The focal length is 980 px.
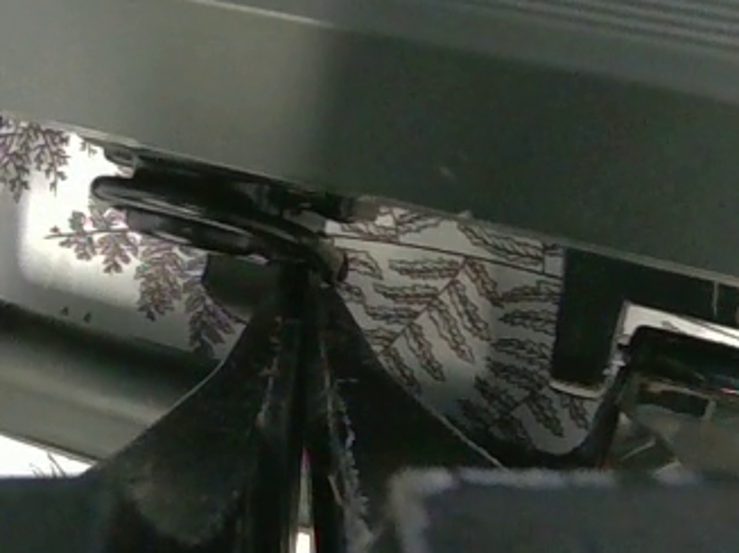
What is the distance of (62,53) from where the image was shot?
76 mm

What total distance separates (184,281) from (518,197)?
0.368 ft

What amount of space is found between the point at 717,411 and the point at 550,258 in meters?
0.049

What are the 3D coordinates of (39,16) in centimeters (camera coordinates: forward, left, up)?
(7.4, 2.6, 2.1)

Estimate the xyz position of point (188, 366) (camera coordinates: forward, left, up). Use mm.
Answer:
(155, 29, -14)

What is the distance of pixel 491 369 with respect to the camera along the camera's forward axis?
16.7cm

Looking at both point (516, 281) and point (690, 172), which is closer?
point (690, 172)

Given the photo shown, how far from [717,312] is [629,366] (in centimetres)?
1.3

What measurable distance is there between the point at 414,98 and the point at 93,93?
0.086ft

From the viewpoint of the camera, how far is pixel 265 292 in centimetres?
13.6

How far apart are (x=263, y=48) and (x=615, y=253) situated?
3.0cm

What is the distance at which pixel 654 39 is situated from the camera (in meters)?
0.065

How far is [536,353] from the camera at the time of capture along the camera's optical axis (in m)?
0.165

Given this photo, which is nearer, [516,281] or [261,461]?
[261,461]

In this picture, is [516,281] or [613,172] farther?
[516,281]

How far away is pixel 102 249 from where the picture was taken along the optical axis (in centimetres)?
17.8

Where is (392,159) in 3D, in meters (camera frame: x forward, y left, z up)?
(0.074, -0.002, 0.009)

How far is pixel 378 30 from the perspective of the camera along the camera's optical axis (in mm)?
68

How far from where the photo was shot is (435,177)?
74mm

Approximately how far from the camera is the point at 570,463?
0.155m

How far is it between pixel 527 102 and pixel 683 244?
0.015 meters
